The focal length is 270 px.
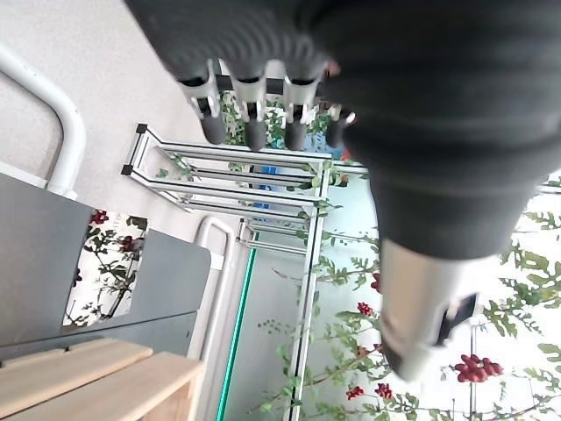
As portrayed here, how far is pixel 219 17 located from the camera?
0.07 m

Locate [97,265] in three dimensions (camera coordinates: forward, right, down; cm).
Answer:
(29.5, -20.4, 4.2)

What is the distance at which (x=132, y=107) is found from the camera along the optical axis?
0.88 m

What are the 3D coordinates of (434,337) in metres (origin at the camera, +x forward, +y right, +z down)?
(0.079, 0.043, 0.032)

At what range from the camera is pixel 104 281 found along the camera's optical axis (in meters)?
0.31

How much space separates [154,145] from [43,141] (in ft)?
1.25

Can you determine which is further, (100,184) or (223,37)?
(100,184)

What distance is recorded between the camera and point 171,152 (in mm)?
1070

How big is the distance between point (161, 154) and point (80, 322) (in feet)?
2.87

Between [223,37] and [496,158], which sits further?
[223,37]

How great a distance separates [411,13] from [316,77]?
0.07 m

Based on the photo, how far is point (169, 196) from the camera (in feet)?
3.52

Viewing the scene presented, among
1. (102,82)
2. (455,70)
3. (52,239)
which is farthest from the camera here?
(102,82)

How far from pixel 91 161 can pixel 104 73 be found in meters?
0.25

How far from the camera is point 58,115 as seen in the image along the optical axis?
64.0 cm

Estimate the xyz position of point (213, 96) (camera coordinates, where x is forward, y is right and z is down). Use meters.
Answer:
(0.135, -0.036, -0.065)

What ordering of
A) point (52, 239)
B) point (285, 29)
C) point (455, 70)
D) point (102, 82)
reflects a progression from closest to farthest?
point (455, 70)
point (285, 29)
point (52, 239)
point (102, 82)

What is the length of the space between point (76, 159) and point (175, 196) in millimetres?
445

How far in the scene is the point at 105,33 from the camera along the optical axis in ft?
2.46

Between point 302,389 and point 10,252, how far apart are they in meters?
0.74

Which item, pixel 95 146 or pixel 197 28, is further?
pixel 95 146

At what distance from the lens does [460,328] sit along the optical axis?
0.08 m

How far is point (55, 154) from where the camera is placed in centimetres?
65.2
